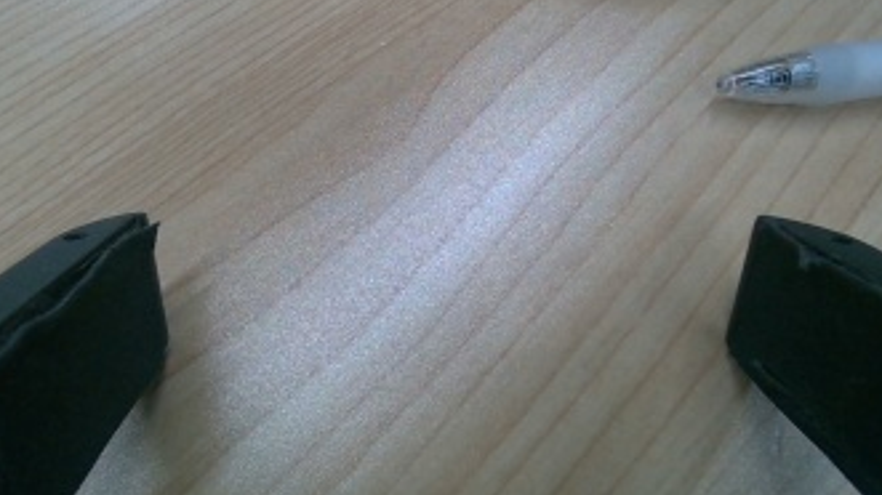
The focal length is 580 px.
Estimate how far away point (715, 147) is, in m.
0.112
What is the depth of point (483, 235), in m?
0.104
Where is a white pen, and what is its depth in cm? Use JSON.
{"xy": [835, 73], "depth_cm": 10.8}
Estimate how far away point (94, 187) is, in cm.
10.6
